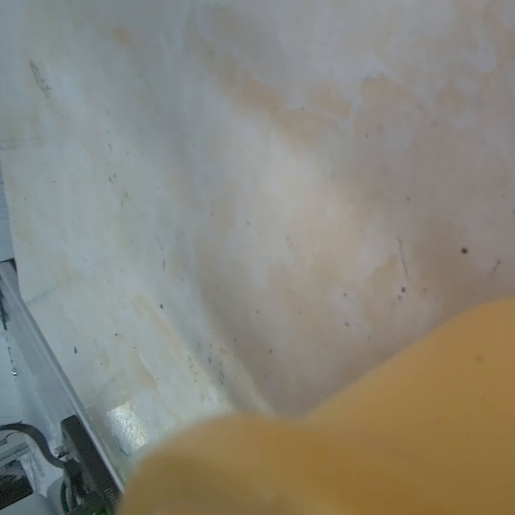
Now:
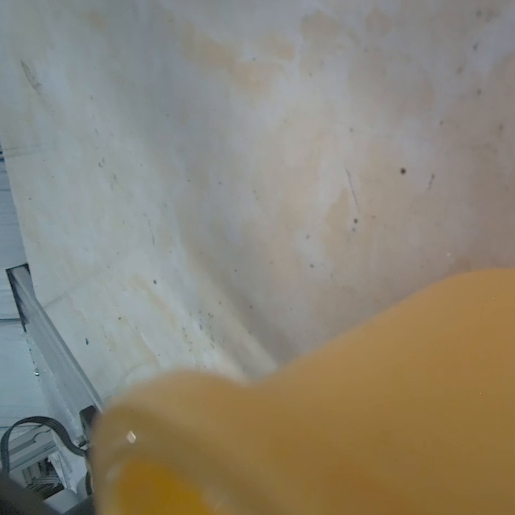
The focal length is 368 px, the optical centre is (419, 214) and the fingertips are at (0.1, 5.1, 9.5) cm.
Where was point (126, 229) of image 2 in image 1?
[133, 249]
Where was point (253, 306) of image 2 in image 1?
[273, 351]
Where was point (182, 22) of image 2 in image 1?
[223, 57]
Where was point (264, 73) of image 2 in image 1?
[313, 125]
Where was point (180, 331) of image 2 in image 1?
[186, 360]
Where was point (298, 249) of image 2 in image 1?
[332, 305]
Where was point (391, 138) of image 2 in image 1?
[454, 215]
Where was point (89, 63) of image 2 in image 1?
[108, 77]
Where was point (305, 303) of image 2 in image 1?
[335, 359]
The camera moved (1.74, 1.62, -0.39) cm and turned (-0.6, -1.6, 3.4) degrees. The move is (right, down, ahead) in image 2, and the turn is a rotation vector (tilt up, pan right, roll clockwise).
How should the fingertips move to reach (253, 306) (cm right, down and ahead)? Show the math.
Same point in image 1: (273, 351)
Lens distortion: small
Corrected for the turn = (273, 351) rotated by (0.6, 1.6, -3.4) degrees = (293, 353)
Parallax in y = 353 − 306 = 47 px
Pixels from centre = 353 − 214 = 139 px
Depth = (focal length × move down − pixels from centre × move ahead) ÷ parallax = (368 × 1.62 − 139 × (-0.39)) ÷ 47 = (596.16 − (-54.21)) ÷ 47 = 650.37 ÷ 47 = 13.8 cm
Right of the camera ≈ -6.3 cm
Down from the camera ≈ 3.2 cm
Offset = (right, down, depth) − fingertips = (-6.3, 3.2, 13.8) − (0.1, 5.1, 9.5) = (-6.4, -1.9, 4.3) cm
Between the fingers? no
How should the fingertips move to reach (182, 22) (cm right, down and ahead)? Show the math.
Same point in image 1: (223, 57)
Lens distortion: small
Corrected for the turn = (223, 57) rotated by (0.6, 1.6, -3.4) degrees = (226, 66)
Parallax in x = 226 − 182 = 44 px
Pixels from centre = 226 − 419 = -193 px
Depth = (focal length × move right − pixels from centre × move ahead) ÷ parallax = (368 × 1.74 − (-193) × (-0.39)) ÷ 44 = (640.32 − 75.27) ÷ 44 = 565.05 ÷ 44 = 12.8 cm
Right of the camera ≈ -8.3 cm
Down from the camera ≈ -6.3 cm
Offset = (right, down, depth) − fingertips = (-8.3, -6.3, 12.8) − (0.1, 5.1, 9.5) = (-8.4, -11.4, 3.3) cm
Between the fingers? no
